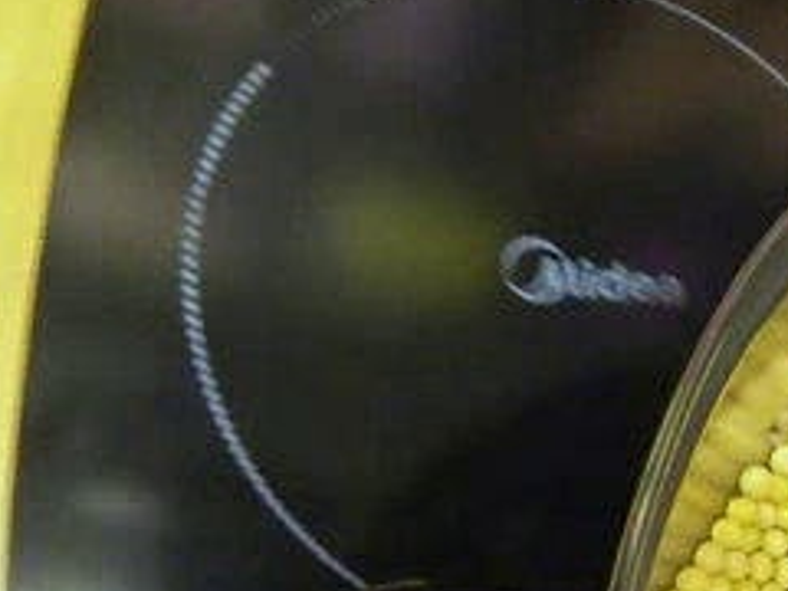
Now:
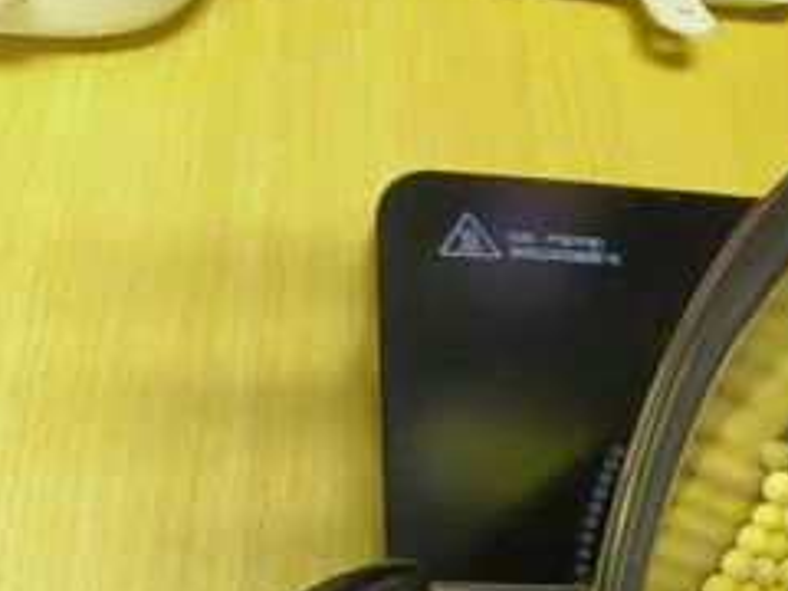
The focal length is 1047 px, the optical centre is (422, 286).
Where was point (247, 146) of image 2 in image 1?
out of view
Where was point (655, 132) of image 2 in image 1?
out of view
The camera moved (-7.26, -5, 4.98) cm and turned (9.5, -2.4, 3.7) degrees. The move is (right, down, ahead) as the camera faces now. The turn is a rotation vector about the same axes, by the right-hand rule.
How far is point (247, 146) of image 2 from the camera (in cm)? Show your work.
Match in image 1: out of view, so can't triangulate
Depth: about 31.0 cm
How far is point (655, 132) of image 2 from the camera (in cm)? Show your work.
Match in image 1: out of view, so can't triangulate
Depth: about 34.2 cm
